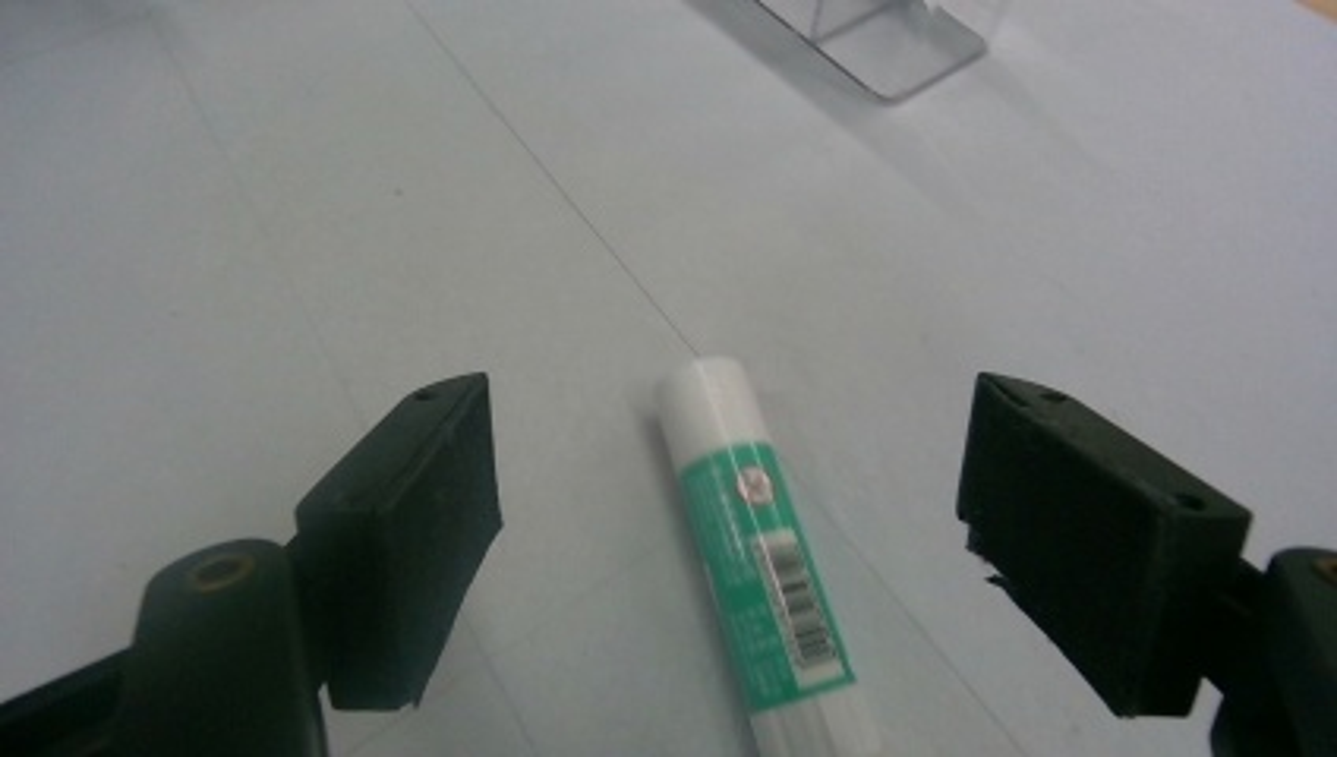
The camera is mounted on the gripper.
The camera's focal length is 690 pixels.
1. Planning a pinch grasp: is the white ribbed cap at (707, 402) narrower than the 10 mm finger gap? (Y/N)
N.
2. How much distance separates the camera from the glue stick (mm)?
139 mm.
